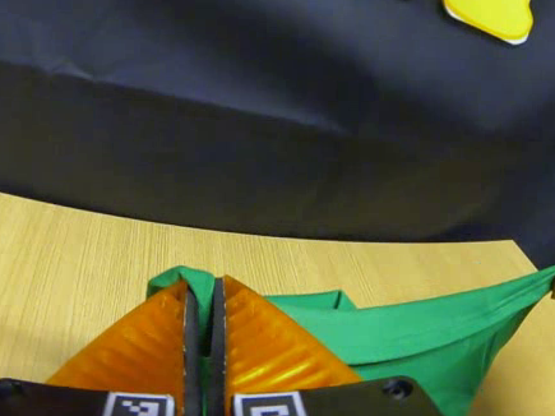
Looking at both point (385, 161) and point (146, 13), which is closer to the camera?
point (146, 13)

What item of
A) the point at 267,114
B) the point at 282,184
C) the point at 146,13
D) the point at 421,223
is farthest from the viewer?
the point at 421,223

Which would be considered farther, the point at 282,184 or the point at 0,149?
the point at 282,184

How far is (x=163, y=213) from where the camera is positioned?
1.462ft

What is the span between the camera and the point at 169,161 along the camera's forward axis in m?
0.392

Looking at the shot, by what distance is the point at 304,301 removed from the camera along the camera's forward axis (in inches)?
16.20

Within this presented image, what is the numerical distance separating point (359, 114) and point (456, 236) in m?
0.339

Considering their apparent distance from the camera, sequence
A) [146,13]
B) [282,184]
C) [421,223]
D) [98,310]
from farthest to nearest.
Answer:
[421,223] > [282,184] > [98,310] > [146,13]

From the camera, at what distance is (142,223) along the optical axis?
1.401 feet

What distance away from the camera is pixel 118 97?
1.081ft

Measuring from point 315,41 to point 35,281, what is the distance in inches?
13.83

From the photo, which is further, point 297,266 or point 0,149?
point 297,266

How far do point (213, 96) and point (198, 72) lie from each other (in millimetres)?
30

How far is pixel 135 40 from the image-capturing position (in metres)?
0.297

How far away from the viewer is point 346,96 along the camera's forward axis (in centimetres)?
37.8

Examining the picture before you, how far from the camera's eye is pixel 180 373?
92mm

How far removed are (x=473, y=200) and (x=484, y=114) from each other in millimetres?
174

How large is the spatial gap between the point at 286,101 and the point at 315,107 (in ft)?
0.104

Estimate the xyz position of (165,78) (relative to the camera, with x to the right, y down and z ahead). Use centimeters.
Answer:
(-9.7, -12.6, 32.7)

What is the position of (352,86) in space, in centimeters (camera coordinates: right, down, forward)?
(7.5, -12.9, 37.2)

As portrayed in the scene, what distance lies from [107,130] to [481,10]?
1.334 ft

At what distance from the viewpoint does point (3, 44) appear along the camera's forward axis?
10.48 inches

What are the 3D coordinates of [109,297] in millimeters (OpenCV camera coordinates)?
(-145, 98, 338)
